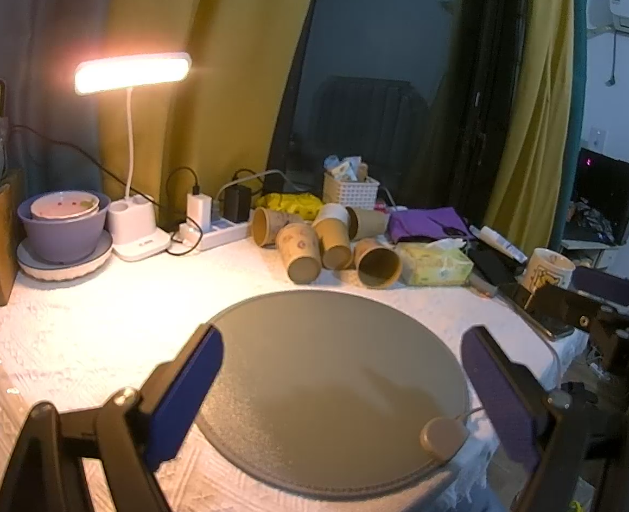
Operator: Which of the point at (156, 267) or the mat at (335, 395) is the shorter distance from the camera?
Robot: mat at (335, 395)
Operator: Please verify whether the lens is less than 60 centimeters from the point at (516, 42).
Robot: No
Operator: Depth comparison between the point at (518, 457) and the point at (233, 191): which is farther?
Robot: point at (233, 191)
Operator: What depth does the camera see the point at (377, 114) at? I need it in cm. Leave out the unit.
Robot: 96.1
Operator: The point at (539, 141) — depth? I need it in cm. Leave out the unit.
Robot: 98.3
